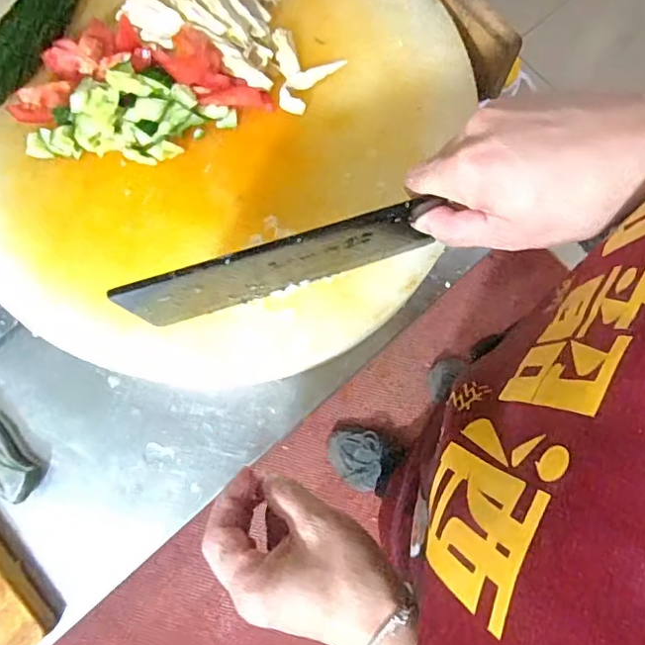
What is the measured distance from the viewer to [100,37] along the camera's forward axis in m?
0.415

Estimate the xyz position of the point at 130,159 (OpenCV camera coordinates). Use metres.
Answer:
(-0.144, -0.123, 0.419)

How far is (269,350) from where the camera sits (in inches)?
16.24

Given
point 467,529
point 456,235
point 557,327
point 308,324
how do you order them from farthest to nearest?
point 308,324 → point 456,235 → point 557,327 → point 467,529

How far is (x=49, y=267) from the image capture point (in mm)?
398

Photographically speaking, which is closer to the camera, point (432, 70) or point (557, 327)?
point (557, 327)

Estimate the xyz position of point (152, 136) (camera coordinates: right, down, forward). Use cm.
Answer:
(-12.7, -14.0, 41.6)

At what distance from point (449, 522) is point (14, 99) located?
419 mm

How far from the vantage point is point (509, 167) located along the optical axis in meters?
0.246

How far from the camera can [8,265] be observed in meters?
0.398

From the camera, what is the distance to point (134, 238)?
407 millimetres

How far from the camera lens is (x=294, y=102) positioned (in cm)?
41.5

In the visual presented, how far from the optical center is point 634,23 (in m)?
1.621

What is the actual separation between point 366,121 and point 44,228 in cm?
24.9

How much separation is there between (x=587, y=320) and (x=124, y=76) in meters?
0.347

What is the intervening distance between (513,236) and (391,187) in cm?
15.8

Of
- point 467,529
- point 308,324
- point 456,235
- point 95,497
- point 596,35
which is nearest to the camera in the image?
point 467,529

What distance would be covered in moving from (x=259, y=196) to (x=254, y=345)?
4.39 inches

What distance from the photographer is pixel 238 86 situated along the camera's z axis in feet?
1.339

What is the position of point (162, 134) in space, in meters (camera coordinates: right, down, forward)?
(-0.119, -0.142, 0.416)

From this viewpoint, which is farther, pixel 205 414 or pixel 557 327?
pixel 205 414

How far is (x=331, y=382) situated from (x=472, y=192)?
0.783 ft

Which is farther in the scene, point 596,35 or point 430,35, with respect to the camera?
point 596,35
